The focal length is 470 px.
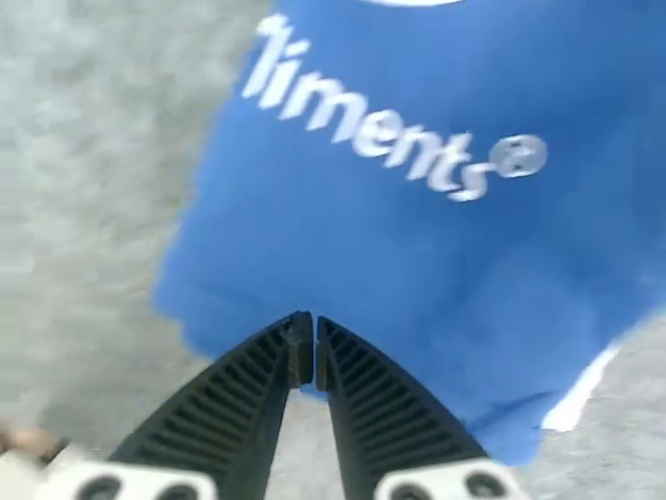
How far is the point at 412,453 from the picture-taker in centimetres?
8.4

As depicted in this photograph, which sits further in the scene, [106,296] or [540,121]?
[106,296]

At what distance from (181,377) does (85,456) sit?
0.245ft

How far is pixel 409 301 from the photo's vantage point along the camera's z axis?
6.14 inches

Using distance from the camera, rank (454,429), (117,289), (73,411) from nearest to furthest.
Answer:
1. (454,429)
2. (117,289)
3. (73,411)

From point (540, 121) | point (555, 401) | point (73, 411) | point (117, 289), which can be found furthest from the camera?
point (73, 411)

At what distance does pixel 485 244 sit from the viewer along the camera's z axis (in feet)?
0.488

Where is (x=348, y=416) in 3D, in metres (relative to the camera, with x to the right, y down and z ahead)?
(0.001, 0.034, 0.096)

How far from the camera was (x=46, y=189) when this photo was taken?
0.592 feet

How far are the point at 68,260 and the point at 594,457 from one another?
261 mm

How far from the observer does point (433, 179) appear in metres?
0.142

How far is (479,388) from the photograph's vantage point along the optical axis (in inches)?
6.54

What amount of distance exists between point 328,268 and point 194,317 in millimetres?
47

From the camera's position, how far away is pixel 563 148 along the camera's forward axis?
0.134m

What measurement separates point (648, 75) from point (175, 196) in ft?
0.518

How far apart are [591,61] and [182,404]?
13.1 cm

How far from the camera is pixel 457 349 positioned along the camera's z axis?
161 millimetres

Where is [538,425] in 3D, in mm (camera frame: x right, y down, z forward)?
(71, 63, 171)

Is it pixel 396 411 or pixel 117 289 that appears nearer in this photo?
pixel 396 411

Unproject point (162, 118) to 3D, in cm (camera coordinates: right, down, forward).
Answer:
(-6.4, -4.7, 16.8)

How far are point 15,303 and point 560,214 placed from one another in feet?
0.715

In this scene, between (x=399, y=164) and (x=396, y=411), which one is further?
(x=399, y=164)

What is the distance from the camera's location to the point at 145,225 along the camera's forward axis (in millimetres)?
186
